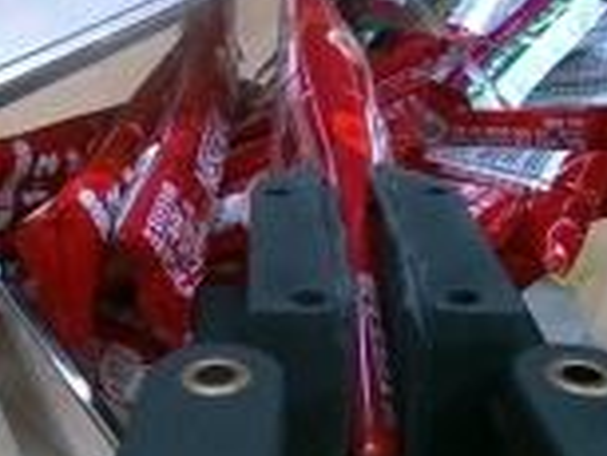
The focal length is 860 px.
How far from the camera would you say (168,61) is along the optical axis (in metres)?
0.195

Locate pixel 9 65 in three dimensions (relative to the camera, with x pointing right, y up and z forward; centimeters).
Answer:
(-4.8, 2.7, 13.9)

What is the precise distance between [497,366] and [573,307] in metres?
0.294

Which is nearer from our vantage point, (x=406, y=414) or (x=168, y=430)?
(x=168, y=430)

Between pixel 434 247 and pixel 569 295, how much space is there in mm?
290

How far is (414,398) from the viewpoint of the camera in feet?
0.270

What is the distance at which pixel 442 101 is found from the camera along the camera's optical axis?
0.198 meters

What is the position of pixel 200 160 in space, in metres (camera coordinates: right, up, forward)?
(-0.021, 0.014, 0.172)

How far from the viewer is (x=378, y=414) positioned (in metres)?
0.089

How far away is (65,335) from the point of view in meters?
0.150

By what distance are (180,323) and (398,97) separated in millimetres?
72

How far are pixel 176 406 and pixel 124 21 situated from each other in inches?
4.05

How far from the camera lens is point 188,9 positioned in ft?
0.550

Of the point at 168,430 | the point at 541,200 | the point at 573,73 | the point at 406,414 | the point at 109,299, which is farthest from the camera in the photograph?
the point at 573,73

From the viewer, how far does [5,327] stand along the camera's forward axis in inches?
6.60

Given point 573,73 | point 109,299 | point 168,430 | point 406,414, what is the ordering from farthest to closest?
point 573,73
point 109,299
point 406,414
point 168,430

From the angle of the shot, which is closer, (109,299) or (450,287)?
(450,287)

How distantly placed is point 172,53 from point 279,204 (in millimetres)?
108

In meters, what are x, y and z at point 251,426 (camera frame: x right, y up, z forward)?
(-0.004, -0.015, 0.066)

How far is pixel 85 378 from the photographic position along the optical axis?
14.3 cm

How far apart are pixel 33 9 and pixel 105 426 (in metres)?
0.065

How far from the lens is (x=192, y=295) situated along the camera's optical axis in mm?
153

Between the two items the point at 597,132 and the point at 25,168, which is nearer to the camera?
the point at 25,168
